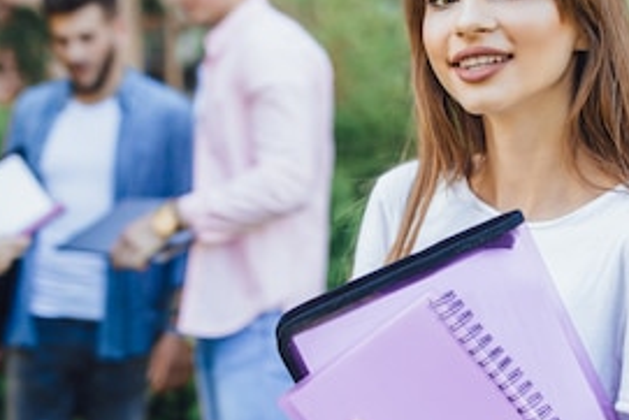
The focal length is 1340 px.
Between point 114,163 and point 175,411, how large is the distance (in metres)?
1.68

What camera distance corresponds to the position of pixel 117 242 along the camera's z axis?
3.61 m

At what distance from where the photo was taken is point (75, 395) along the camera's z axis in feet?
13.8

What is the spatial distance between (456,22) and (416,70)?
0.20 meters

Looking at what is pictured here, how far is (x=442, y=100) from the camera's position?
1.84 m

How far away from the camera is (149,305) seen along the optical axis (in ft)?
13.4

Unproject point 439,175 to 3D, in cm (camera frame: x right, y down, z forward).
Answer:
(17, -5, 183)

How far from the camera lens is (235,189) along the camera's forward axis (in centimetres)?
347

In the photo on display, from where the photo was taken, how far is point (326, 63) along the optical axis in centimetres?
368

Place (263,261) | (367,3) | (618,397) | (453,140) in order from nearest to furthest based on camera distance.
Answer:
(618,397), (453,140), (263,261), (367,3)

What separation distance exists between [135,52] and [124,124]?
18.5 meters

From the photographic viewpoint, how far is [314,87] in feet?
11.8

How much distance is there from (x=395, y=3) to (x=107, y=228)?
9885 mm

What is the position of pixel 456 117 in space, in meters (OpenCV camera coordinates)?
(0.19, -0.12, 1.84)

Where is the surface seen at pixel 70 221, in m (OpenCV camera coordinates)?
(-0.75, 0.04, 4.12)

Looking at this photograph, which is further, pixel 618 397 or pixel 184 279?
pixel 184 279

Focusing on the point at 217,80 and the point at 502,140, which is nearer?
the point at 502,140

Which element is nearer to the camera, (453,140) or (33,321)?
(453,140)

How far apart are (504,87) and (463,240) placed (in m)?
0.26

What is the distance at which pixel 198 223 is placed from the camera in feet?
11.6

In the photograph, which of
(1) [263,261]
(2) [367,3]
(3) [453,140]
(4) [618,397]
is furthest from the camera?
(2) [367,3]

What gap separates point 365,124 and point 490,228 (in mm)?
10052

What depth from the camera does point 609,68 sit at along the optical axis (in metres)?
1.66
